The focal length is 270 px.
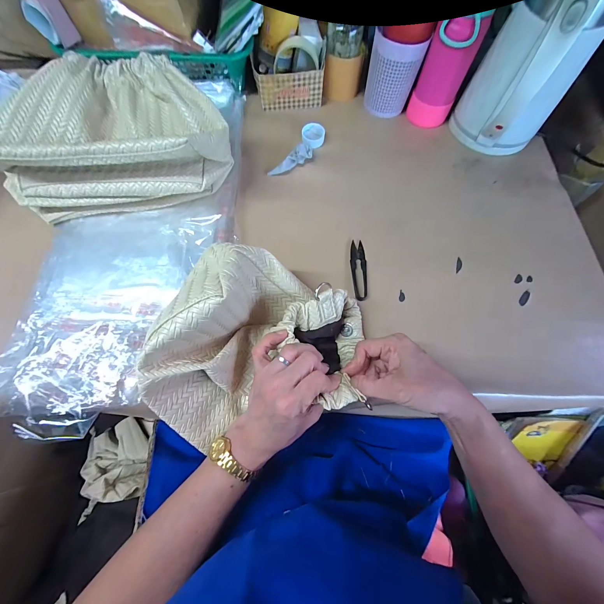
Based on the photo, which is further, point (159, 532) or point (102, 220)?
point (102, 220)

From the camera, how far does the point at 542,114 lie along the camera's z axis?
1.502 ft

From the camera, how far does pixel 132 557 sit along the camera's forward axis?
261 mm

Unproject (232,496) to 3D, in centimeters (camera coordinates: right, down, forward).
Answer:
(-7.2, 20.0, 28.1)

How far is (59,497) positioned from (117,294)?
770 mm

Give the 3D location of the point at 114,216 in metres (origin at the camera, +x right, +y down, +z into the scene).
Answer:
(-0.295, -0.135, 0.428)

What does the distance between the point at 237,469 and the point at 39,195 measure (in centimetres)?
46.4

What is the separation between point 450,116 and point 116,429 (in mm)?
1099

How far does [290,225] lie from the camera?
1.447ft

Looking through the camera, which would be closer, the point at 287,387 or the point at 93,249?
the point at 287,387

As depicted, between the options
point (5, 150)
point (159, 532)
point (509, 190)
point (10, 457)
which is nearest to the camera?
point (159, 532)

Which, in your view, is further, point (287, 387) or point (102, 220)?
point (102, 220)

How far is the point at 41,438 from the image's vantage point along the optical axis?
30.8cm

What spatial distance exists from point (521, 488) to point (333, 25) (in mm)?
716

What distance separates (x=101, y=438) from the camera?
743mm

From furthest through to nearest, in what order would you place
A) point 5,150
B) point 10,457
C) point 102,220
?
point 10,457 → point 102,220 → point 5,150

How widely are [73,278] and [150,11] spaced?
1.554 feet

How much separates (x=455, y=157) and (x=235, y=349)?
0.525 m

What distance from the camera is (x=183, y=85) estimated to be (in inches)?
15.87

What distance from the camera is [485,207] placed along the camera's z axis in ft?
1.522

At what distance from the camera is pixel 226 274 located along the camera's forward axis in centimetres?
26.3

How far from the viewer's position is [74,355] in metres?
0.346

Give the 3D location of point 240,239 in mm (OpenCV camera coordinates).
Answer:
(-94, -95, 416)
